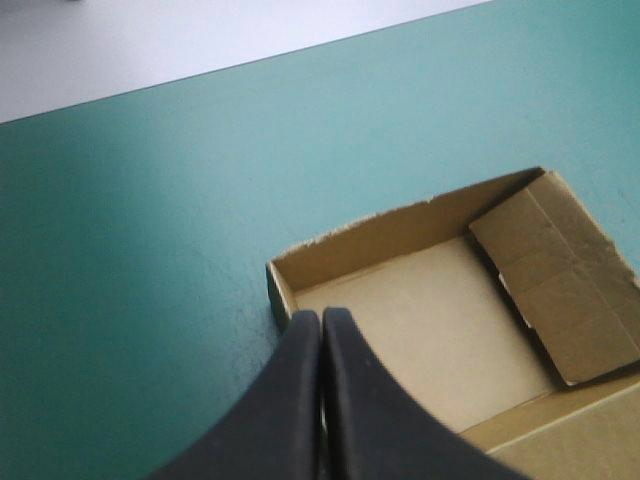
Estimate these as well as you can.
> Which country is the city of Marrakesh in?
Marrakesh is in Morocco.
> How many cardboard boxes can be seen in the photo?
Just one
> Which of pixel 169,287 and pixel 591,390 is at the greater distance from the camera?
Pixel 169,287.
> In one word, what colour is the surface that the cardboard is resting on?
Teal
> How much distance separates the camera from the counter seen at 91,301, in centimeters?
47.5 cm.
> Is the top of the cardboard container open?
Yes, it is open
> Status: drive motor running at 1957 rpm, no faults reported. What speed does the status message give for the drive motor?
The drive motor is running at 1957 rpm.
